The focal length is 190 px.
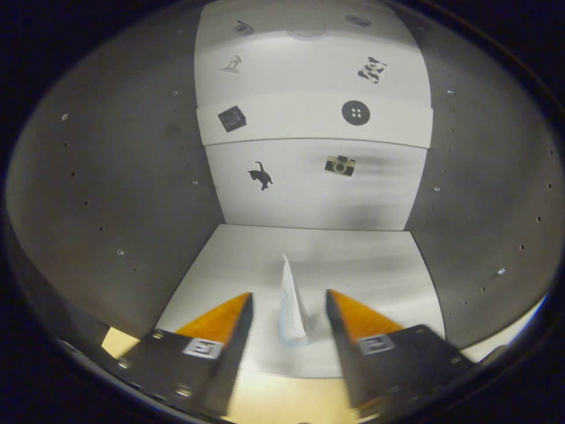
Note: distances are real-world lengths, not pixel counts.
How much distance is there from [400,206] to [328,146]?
0.545 feet

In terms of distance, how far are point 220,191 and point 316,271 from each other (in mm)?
225

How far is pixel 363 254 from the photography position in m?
0.257

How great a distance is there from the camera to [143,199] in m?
0.174

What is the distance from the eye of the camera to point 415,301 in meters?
0.171

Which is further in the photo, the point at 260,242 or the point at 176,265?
the point at 260,242

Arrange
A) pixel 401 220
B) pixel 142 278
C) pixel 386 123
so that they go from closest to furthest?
pixel 142 278, pixel 386 123, pixel 401 220

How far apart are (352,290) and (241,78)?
366 mm

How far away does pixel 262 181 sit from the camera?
0.307m

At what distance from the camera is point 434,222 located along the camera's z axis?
207 mm

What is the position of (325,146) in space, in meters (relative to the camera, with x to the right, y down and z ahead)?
(0.061, -0.107, 0.256)

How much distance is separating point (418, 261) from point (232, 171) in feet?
1.095

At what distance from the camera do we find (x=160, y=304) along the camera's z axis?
0.180 m

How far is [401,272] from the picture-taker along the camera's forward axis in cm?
21.6

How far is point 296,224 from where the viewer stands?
1.129ft

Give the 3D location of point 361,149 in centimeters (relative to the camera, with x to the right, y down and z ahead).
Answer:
(11.1, -10.4, 24.6)

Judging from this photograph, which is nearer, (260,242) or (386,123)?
(386,123)

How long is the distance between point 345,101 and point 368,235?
0.779ft

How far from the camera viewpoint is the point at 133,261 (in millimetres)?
154

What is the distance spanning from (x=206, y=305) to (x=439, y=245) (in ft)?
1.030

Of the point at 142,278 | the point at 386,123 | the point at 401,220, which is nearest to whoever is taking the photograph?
the point at 142,278

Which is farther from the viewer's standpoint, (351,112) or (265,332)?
(351,112)

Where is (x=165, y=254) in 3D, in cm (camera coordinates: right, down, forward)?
(-14.9, 5.9, 20.6)
